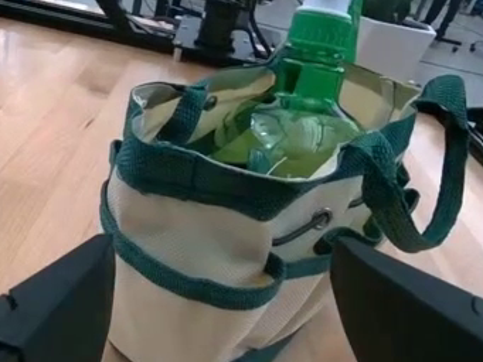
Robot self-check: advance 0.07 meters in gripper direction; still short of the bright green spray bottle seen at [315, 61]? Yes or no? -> yes
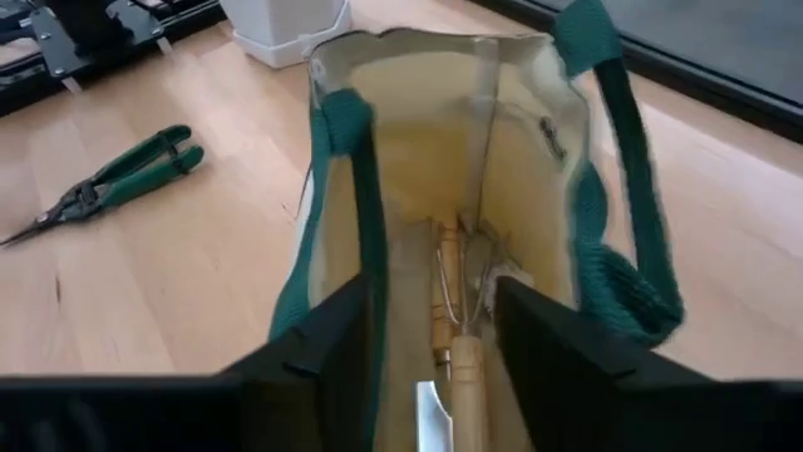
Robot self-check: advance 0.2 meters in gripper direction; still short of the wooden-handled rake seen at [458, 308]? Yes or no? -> no
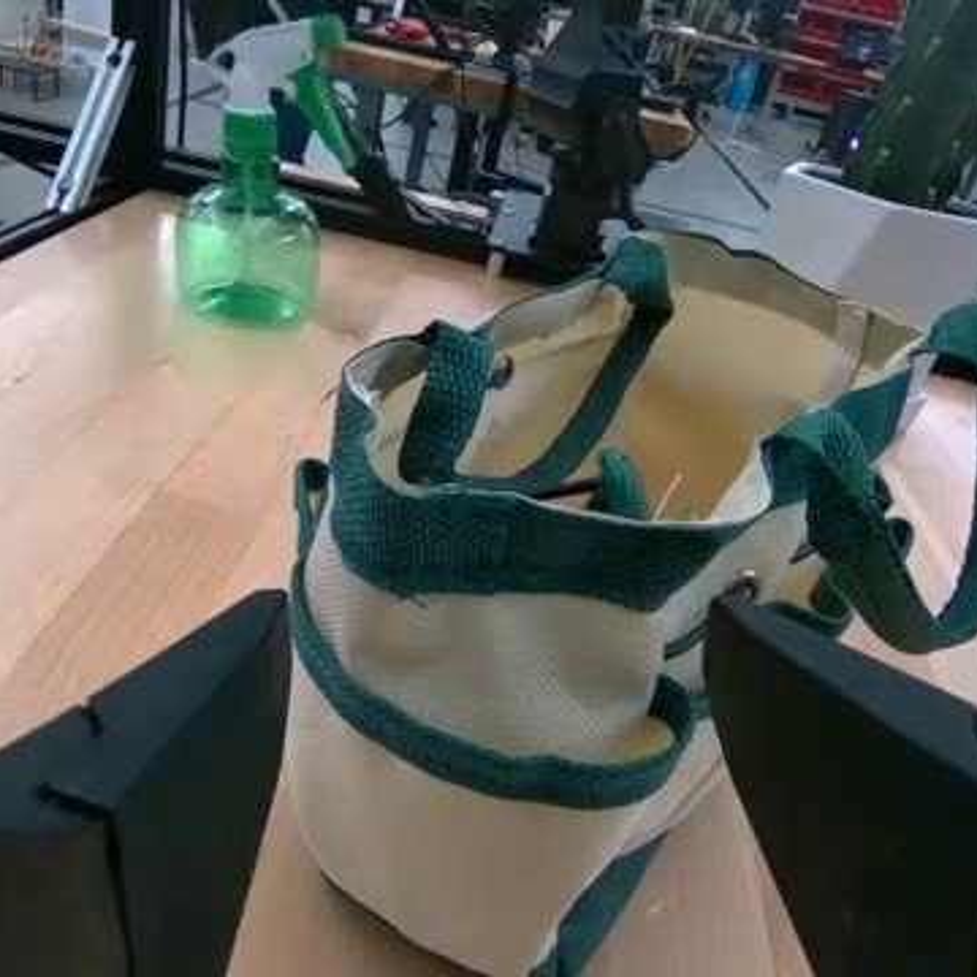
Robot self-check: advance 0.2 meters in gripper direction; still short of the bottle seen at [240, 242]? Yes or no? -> yes
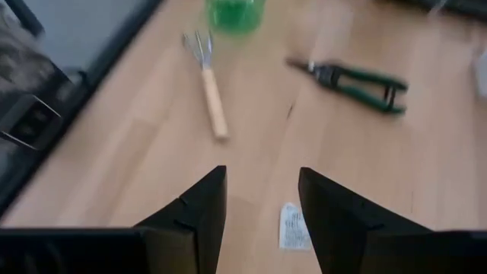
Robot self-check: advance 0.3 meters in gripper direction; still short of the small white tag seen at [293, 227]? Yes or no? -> no
